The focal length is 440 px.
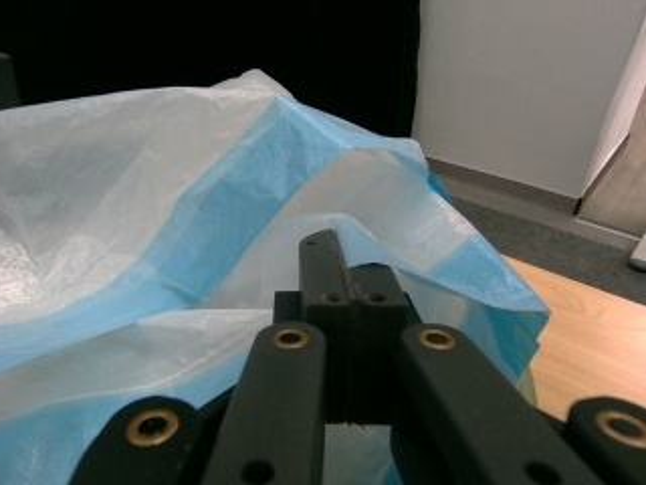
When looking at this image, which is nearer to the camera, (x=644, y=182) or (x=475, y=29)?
(x=475, y=29)

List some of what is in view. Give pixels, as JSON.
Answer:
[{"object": "bag", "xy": [204, 231]}]

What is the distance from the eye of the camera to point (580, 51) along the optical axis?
4.939 ft

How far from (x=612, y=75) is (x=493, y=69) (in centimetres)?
38.0

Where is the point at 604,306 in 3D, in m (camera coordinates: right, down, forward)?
(0.304, 0.069, 0.490)

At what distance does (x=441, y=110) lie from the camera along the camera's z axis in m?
1.88

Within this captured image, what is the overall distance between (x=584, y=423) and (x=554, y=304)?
0.49 m

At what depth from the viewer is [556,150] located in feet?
5.58

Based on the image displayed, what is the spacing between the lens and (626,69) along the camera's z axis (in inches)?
58.01

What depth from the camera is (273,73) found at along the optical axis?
1580 millimetres

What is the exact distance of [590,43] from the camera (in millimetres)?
1477

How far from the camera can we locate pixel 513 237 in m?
1.65

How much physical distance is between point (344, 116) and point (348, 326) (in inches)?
63.73

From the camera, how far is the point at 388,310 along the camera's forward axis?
7.7 centimetres

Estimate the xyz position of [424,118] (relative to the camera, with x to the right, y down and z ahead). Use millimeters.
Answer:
(442, -543, 1943)

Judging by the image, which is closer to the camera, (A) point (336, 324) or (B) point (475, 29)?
(A) point (336, 324)

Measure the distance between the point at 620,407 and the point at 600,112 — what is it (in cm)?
182.0

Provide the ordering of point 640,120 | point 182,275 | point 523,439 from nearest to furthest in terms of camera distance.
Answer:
point 523,439
point 182,275
point 640,120
